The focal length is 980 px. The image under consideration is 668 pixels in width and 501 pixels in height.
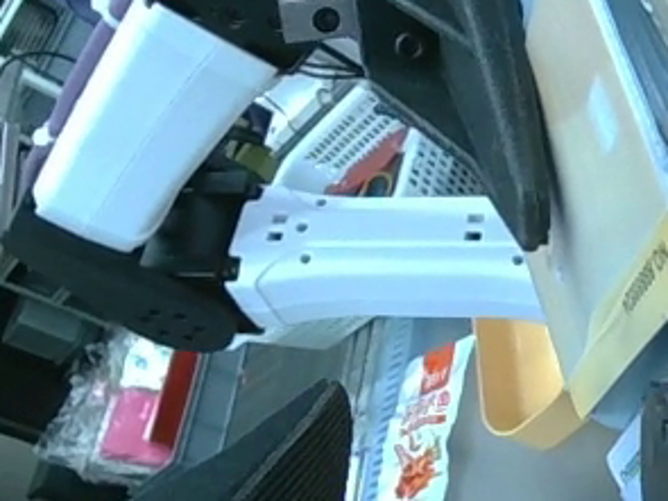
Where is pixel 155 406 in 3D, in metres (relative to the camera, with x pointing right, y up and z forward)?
(-0.619, -0.565, 3.703)

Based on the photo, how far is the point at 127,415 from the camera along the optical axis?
3653 millimetres

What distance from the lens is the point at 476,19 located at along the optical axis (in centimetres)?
15.6

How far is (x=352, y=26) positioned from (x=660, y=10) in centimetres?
11.0

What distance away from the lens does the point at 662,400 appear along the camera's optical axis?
0.407ft

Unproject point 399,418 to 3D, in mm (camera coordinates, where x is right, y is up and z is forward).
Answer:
(60, -148, 863)

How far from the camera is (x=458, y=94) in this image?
0.622 feet

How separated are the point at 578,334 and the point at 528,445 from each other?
1.832 feet

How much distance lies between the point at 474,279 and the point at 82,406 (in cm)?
366.9

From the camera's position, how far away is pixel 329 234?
497 millimetres

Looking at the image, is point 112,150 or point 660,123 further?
point 112,150

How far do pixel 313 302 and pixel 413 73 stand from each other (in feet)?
1.00

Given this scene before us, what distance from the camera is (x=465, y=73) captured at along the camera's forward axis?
180 millimetres

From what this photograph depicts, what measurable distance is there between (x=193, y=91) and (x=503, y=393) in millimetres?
386

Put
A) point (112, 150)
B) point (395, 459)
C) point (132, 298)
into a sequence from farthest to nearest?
point (395, 459) > point (132, 298) > point (112, 150)

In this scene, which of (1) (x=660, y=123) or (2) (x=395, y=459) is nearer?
(1) (x=660, y=123)

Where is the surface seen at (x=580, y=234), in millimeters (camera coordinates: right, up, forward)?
(37, 2, 143)

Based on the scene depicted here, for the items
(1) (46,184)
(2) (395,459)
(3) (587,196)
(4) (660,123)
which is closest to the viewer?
(4) (660,123)

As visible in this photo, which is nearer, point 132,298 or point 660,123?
point 660,123

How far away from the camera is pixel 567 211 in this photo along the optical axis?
149 millimetres

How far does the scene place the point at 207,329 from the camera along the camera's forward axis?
521 millimetres

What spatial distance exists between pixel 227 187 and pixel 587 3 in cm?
41.0

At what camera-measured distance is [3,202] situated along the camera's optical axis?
65.6cm
